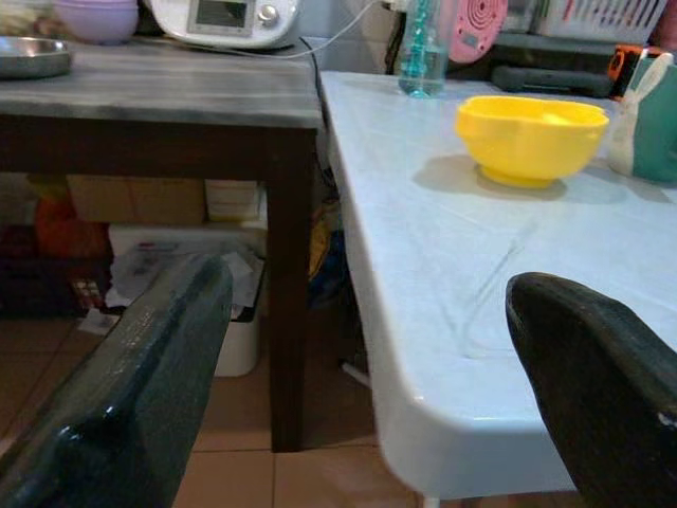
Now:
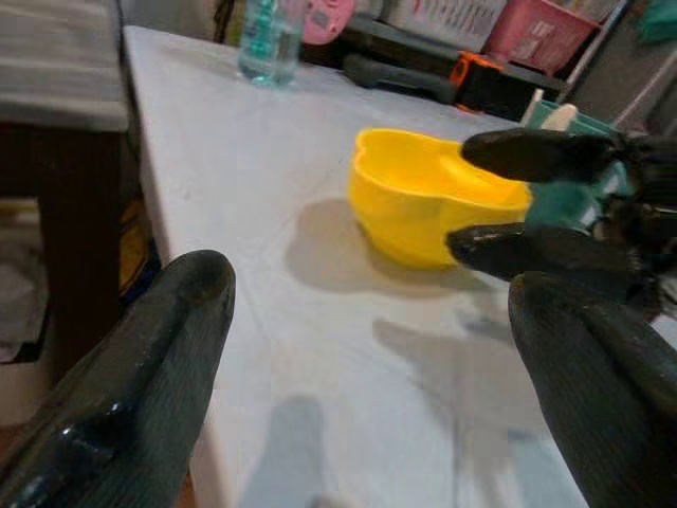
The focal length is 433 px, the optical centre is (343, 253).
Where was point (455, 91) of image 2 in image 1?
[610, 84]
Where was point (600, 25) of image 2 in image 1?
out of view
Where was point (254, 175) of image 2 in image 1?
[401, 142]
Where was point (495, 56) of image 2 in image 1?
[666, 45]
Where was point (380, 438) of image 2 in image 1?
[455, 244]
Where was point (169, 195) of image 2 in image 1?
[345, 151]
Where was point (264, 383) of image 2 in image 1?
[390, 218]
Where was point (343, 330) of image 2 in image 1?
[445, 207]
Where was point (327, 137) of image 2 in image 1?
hidden
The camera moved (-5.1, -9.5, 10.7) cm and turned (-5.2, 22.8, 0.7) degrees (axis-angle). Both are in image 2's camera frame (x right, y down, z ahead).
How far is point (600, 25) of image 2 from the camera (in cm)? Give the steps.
In image 1: out of view, so can't triangulate
Depth by eye ≈ 87.3 cm
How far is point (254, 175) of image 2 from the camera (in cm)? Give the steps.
In image 1: (401, 142)
Lens distortion: small
Without the rotation = (401, 142) rotated by (5.2, -22.8, -0.7) degrees = (223, 95)
Shift in y = 95 - 175 = -80 px
Pixels from centre = 95 - 253 = -158 px
Depth = (focal length · move down - pixels from centre · move ahead) / shift = (433 · (-9.5) - (-158) · 10.7) / (-80) = (-4113.5 - (-1690.6)) / (-80) = -2422.9 / (-80) = 30.3 cm
